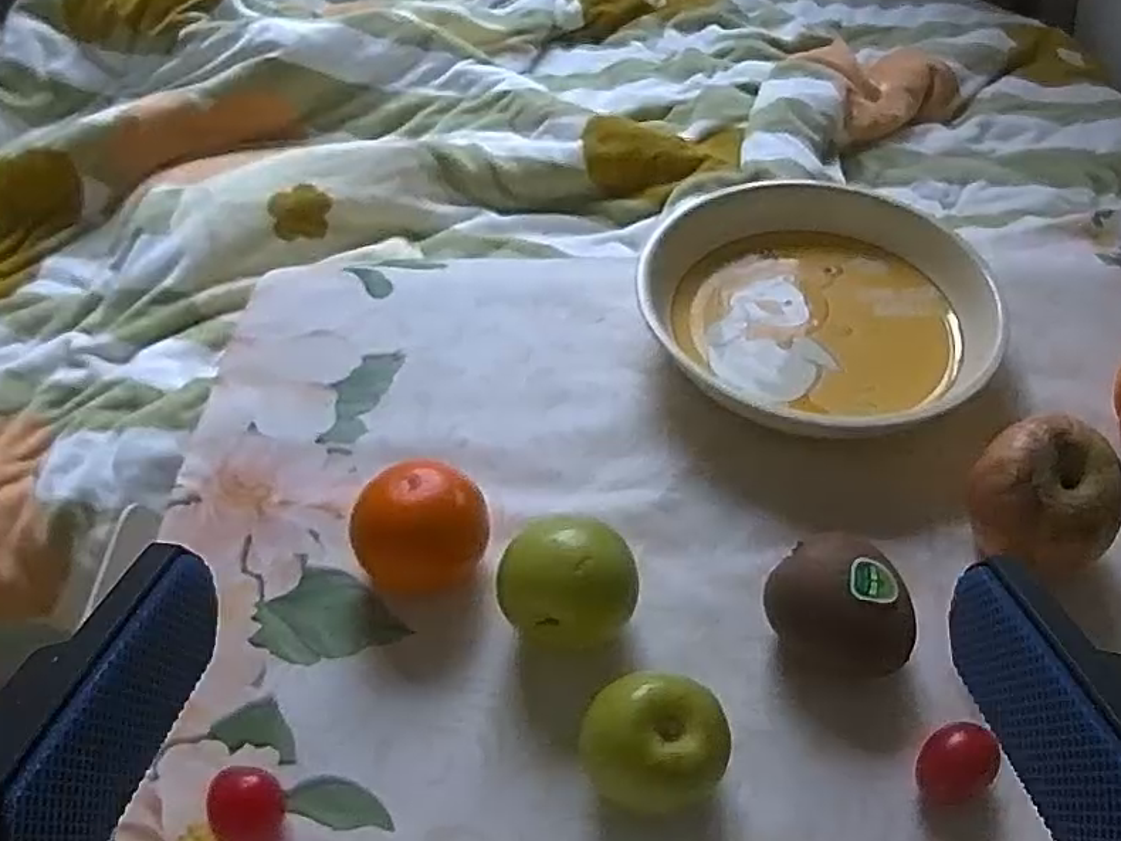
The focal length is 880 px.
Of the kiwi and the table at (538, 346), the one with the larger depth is the table.
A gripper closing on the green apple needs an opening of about 2.1 inches.
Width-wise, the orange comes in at 2.2 inches.
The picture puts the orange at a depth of 13.1 inches.
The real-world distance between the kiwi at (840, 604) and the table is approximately 8.8 inches.
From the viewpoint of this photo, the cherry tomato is 10.1 inches away.
